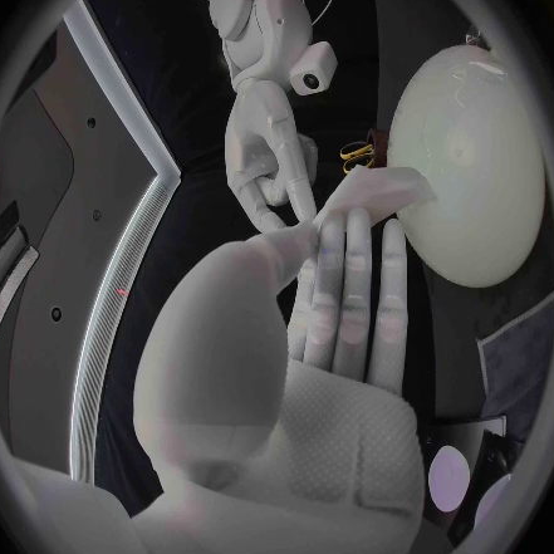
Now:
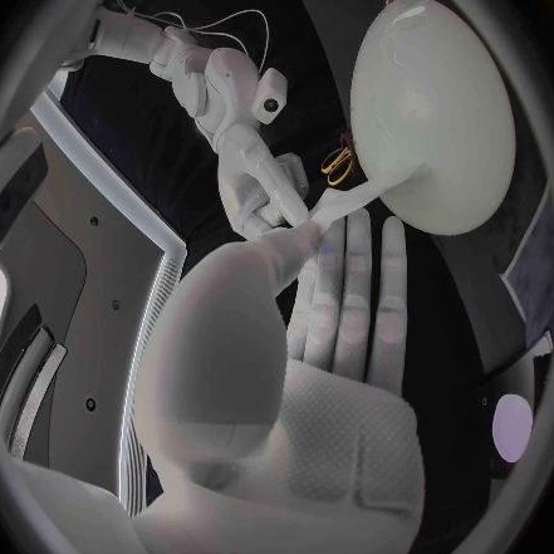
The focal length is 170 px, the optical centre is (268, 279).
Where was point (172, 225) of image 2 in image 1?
[171, 149]
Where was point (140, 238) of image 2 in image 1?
[135, 152]
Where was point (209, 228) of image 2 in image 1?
[207, 165]
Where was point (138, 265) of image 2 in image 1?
[128, 180]
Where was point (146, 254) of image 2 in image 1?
[138, 171]
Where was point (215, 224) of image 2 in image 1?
[213, 163]
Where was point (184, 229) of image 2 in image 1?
[182, 156]
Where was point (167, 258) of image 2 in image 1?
[159, 181]
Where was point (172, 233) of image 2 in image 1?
[169, 157]
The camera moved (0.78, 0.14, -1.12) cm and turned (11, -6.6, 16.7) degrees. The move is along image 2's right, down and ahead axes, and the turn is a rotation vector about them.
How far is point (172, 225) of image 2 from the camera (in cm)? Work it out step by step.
Same point in image 1: (171, 149)
Lens distortion: too large to triangulate
Depth ≈ 143.1 cm
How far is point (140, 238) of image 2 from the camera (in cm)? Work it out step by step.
Same point in image 1: (135, 152)
Lens distortion: too large to triangulate
Depth ≈ 121.4 cm
